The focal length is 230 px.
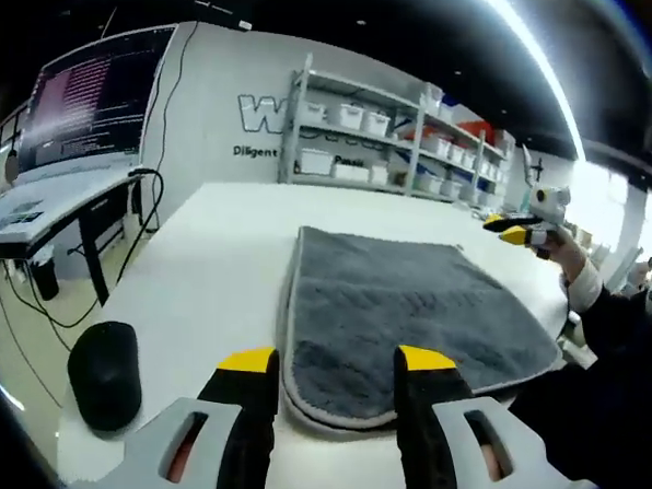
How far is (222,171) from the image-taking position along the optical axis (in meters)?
2.428

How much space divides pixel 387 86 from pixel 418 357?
365.3 centimetres

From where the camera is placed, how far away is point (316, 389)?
0.437 feet

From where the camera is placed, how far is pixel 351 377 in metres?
0.145

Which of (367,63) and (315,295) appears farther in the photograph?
(367,63)

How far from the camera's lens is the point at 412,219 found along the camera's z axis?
776 millimetres

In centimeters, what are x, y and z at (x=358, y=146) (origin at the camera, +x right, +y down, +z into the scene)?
(43.1, -133.7, 293.7)

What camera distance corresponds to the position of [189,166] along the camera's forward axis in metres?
2.221

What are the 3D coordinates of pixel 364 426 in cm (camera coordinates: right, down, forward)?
(2.3, 11.3, 11.1)

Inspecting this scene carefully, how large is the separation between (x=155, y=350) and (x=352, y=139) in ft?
10.348

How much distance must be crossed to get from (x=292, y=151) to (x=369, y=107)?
1469 mm

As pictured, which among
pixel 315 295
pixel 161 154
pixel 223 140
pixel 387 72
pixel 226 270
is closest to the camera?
pixel 315 295

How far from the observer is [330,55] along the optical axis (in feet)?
7.572

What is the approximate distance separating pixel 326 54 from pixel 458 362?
335.6cm

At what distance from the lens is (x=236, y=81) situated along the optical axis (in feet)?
6.765

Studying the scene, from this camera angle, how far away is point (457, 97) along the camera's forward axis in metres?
3.085

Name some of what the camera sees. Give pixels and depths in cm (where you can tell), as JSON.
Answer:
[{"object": "white table", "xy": [218, 259], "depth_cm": 30.8}, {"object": "large monitor", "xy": [93, 96]}, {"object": "grey towel", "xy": [405, 303], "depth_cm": 23.6}]

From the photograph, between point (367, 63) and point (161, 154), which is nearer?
point (161, 154)
